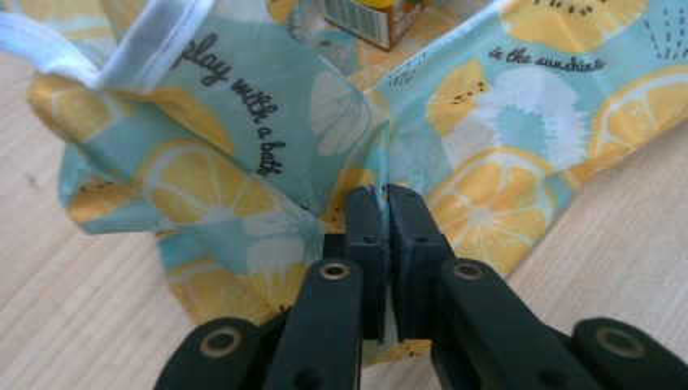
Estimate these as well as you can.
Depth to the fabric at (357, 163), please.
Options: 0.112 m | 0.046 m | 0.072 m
0.112 m

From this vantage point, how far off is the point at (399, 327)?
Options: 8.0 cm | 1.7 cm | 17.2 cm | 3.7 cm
8.0 cm

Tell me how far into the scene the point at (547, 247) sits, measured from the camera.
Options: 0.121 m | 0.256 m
0.121 m

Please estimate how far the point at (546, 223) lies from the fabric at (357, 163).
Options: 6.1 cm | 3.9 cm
6.1 cm

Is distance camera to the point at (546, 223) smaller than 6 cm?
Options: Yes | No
No

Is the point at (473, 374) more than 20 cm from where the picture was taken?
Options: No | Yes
No

